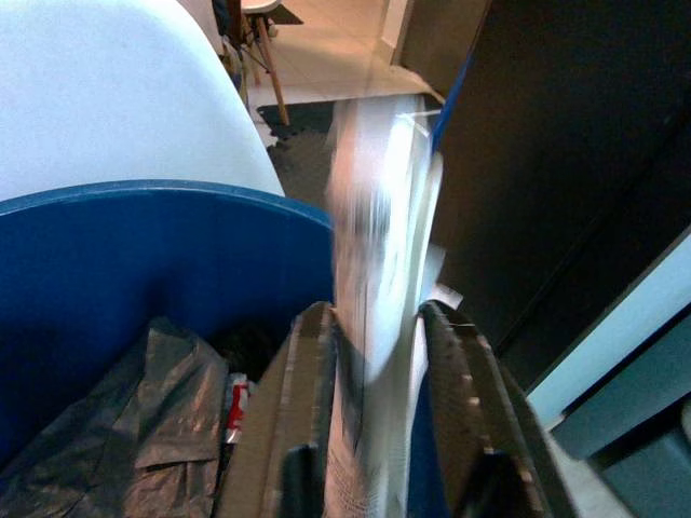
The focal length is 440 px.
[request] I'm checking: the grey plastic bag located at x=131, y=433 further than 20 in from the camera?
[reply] No.
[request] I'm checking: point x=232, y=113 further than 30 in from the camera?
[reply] No.
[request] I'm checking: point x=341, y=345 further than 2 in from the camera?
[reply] Yes.
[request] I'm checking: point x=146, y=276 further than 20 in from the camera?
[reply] No.
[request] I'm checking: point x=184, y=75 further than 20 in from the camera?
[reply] No.
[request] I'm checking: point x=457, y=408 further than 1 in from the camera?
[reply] Yes.
